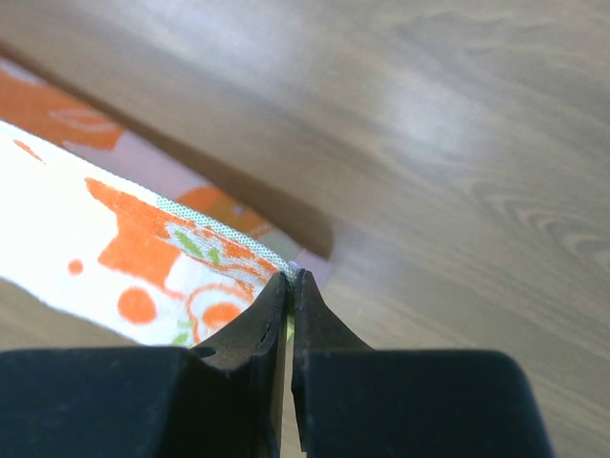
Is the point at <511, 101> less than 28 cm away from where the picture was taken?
Yes
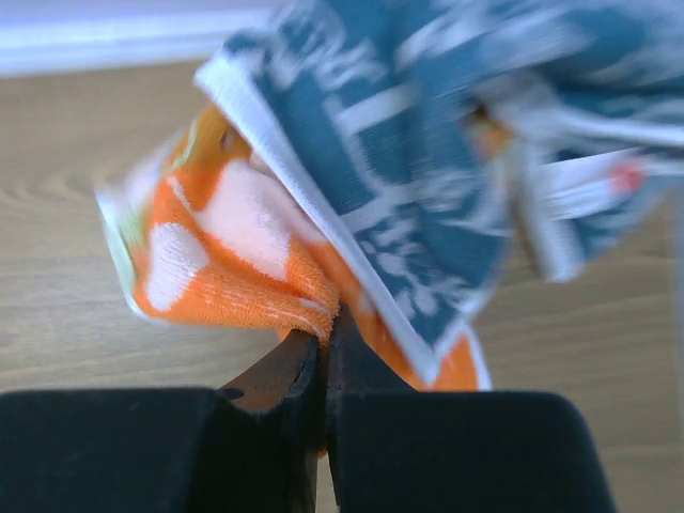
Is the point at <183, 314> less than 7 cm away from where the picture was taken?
No
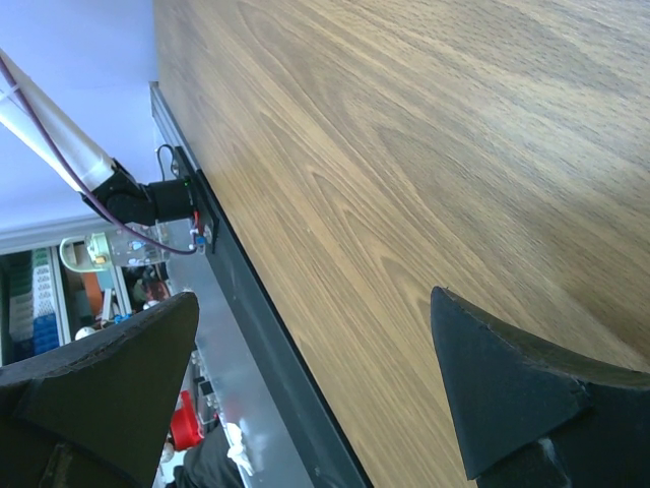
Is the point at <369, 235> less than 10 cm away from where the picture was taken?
No
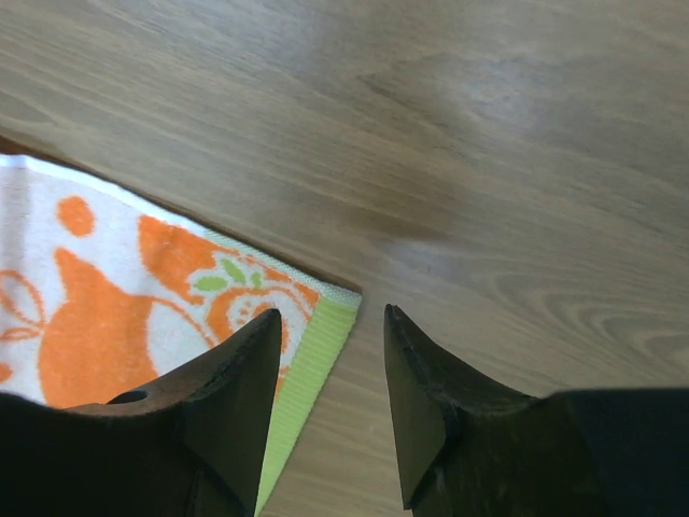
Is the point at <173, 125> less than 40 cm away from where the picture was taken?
Yes
